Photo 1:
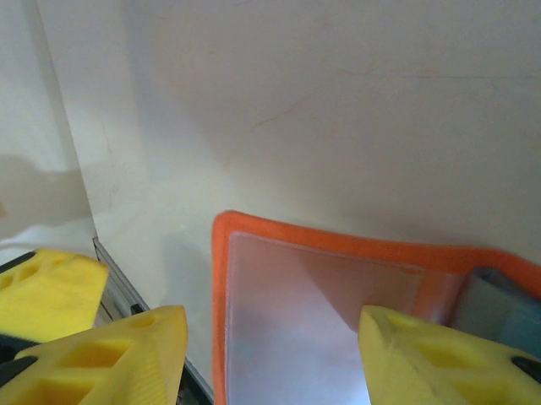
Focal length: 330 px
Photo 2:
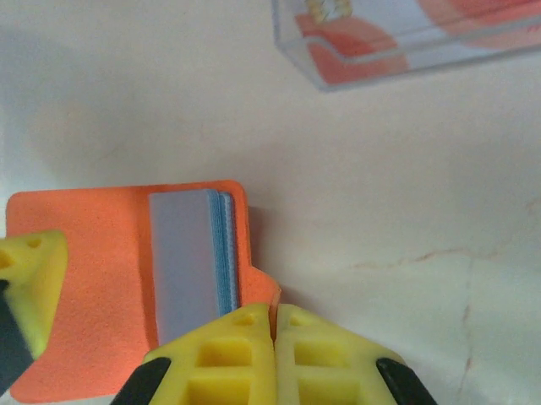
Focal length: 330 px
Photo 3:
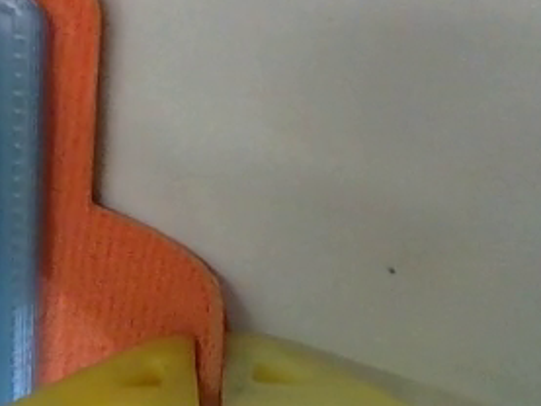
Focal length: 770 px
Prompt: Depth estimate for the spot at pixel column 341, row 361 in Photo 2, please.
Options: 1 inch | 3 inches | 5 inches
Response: 3 inches

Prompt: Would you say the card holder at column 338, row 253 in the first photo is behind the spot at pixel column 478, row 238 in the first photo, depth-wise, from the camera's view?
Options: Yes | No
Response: Yes

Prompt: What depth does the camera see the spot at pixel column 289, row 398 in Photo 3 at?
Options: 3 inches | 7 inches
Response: 3 inches

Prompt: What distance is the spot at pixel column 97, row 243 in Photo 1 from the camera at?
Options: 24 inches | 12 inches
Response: 24 inches

